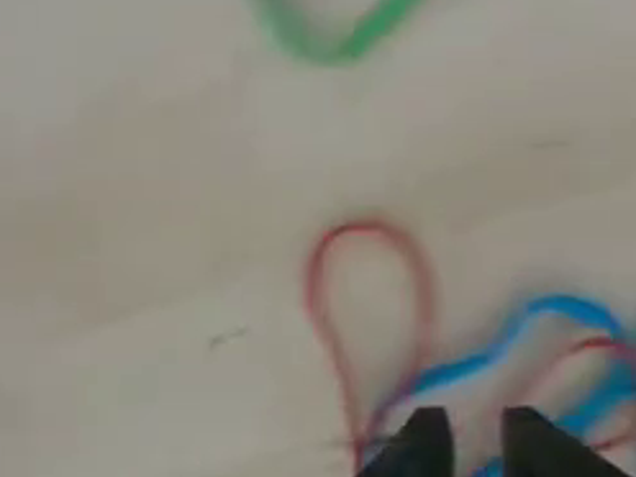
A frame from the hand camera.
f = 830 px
- pixel 388,457 camera range: 8.7 centimetres
- pixel 267,455 camera range: 21.7 centimetres
- pixel 180,283 camera range: 21.5 centimetres
